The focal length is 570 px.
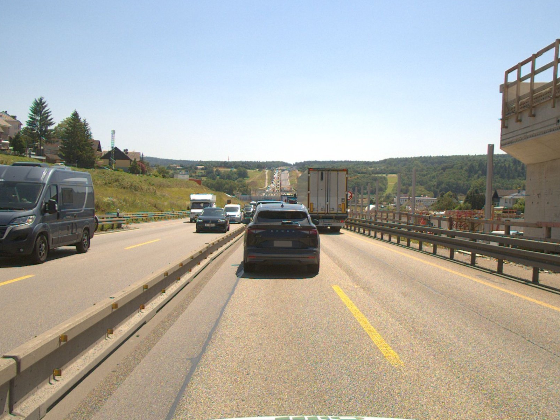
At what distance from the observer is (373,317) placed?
26.4 ft

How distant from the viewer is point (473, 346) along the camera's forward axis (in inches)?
250

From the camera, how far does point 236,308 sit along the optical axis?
868 cm

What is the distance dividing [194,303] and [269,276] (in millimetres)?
3884

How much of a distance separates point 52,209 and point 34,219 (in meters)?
0.62

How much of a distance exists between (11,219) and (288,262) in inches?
293

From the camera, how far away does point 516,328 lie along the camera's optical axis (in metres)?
7.43

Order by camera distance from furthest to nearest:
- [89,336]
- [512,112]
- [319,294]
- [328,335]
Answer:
[512,112]
[319,294]
[328,335]
[89,336]

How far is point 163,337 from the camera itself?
6.71m

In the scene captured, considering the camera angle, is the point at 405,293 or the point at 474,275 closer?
the point at 405,293

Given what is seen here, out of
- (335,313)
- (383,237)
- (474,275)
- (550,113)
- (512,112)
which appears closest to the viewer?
(335,313)

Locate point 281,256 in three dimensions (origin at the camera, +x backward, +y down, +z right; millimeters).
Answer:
(-12374, 962, 26)

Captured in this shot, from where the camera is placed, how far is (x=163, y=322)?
7.60m

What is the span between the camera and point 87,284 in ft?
36.6

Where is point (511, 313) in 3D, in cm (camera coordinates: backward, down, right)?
(-848, 149, 349)

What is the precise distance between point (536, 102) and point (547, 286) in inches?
371

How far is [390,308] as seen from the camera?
28.6 ft

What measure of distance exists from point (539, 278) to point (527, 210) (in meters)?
10.0

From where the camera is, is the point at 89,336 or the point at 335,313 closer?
the point at 89,336

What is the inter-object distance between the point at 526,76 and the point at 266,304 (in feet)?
48.8

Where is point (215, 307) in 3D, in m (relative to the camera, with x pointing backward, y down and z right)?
(-8.78, 1.43, -1.00)

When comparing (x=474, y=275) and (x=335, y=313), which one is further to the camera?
(x=474, y=275)

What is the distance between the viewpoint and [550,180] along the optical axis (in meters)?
20.1
